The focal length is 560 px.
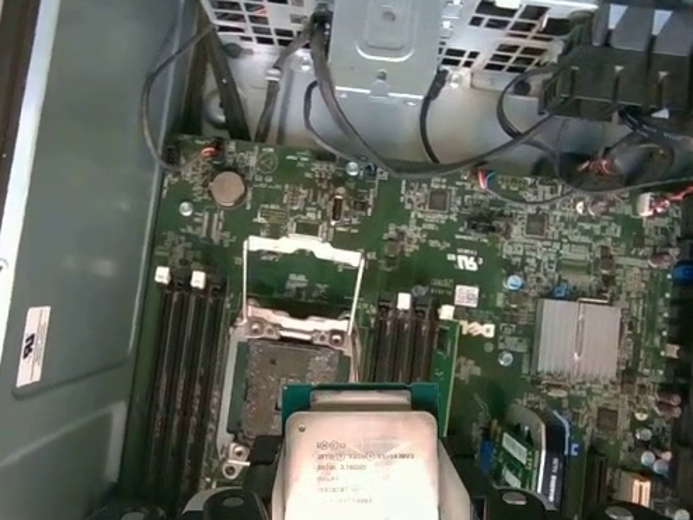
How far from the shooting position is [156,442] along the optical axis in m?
0.32

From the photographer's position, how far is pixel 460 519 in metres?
0.13

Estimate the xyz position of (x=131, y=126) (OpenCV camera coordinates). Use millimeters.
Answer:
(-110, -68, 278)

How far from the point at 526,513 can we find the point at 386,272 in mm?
222

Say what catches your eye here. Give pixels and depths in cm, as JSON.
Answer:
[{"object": "cpu cover", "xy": [303, 275], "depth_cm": 32.4}]

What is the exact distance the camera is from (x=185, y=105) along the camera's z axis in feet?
1.12

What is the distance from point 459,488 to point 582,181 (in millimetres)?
244

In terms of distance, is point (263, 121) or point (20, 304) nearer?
point (20, 304)

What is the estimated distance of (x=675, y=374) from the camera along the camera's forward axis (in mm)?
318

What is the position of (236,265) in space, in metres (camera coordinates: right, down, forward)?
(-0.064, 0.003, 0.324)

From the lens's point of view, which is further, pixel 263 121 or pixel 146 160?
pixel 263 121

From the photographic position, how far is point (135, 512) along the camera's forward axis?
0.349ft

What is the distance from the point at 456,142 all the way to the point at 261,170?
0.395 ft

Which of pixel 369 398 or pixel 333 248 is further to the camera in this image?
pixel 333 248

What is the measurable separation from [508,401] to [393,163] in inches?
5.99

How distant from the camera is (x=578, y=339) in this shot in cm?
31.5

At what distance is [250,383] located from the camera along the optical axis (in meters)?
0.32

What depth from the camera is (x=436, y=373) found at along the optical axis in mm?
305
